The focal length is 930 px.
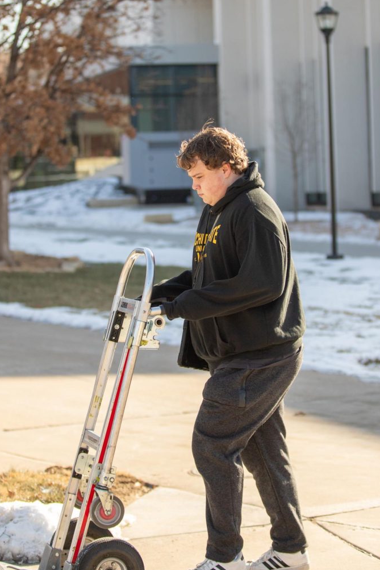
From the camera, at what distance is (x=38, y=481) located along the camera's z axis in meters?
4.91

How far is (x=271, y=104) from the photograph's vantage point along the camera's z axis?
1439 inches

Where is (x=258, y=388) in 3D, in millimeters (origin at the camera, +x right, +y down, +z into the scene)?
(261, 396, 3564)

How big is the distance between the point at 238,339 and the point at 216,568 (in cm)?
90

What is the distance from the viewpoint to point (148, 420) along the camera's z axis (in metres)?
6.58

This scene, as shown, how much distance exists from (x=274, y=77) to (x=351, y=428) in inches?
1236

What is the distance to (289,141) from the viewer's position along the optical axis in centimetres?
3356

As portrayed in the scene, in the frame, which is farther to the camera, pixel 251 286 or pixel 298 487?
pixel 298 487

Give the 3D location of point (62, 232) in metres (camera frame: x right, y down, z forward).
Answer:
(-4.03, -1.65, 29.36)

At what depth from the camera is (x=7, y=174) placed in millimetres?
18262

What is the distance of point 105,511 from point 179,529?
86 cm

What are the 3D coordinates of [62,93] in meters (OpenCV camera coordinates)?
(-2.43, -3.66, 17.83)

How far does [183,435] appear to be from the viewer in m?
6.16

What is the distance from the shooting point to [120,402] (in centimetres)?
352

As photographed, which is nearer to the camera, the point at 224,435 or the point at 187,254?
the point at 224,435

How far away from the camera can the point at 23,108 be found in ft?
53.9

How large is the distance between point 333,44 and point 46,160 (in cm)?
2583

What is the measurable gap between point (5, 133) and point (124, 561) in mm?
14022

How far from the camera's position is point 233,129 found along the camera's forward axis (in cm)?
4186

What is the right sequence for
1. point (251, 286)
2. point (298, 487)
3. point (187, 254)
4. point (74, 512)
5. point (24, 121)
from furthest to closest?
1. point (187, 254)
2. point (24, 121)
3. point (298, 487)
4. point (74, 512)
5. point (251, 286)

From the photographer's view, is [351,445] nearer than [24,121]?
Yes

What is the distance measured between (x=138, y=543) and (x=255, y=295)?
1428 millimetres

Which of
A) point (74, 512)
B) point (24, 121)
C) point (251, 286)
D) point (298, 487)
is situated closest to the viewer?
point (251, 286)
